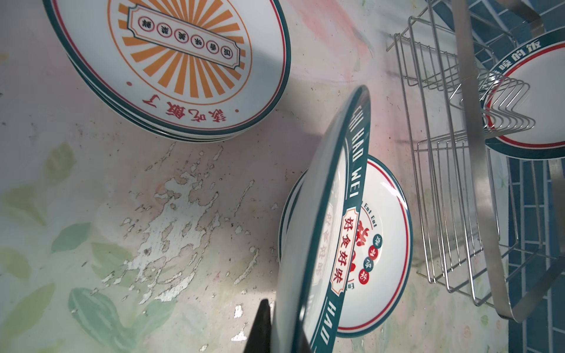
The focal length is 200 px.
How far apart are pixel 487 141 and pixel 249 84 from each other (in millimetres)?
478

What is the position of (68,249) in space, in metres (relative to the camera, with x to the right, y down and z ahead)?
(-0.160, 0.040, 0.153)

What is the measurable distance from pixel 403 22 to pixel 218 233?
1.544 ft

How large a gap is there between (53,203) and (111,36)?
0.412 ft

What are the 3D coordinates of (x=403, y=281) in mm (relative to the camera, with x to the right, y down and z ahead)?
(173, 111, 266)

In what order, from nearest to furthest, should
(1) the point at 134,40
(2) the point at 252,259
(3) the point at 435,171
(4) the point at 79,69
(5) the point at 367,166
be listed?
(4) the point at 79,69 < (1) the point at 134,40 < (2) the point at 252,259 < (5) the point at 367,166 < (3) the point at 435,171

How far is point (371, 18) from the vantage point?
326mm

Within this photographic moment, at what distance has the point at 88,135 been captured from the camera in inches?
6.39

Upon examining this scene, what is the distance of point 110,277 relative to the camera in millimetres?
163

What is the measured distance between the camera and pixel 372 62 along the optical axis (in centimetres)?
32.0

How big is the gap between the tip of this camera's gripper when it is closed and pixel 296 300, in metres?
0.03

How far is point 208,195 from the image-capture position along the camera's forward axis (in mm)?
200

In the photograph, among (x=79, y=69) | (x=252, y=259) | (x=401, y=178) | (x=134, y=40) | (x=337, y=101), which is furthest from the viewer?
(x=401, y=178)

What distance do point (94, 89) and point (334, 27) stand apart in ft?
1.00

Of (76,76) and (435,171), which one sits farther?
(435,171)

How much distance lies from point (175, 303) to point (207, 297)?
0.03 meters

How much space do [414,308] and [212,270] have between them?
0.34 m

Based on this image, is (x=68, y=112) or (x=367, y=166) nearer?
(x=68, y=112)

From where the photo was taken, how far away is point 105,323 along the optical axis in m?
0.16

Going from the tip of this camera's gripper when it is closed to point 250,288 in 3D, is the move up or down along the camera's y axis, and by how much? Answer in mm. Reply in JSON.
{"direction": "down", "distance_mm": 44}

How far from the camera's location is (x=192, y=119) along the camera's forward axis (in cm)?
16.3

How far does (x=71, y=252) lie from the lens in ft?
0.51

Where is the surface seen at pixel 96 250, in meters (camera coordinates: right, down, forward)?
(-0.144, 0.043, 0.160)

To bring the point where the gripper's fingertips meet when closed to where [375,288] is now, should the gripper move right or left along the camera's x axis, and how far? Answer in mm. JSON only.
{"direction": "right", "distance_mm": 134}

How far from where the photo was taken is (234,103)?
0.602ft

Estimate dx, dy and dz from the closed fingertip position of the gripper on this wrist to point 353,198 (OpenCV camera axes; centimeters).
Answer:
(6.2, -4.6, 5.9)

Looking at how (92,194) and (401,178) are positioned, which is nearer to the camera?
(92,194)
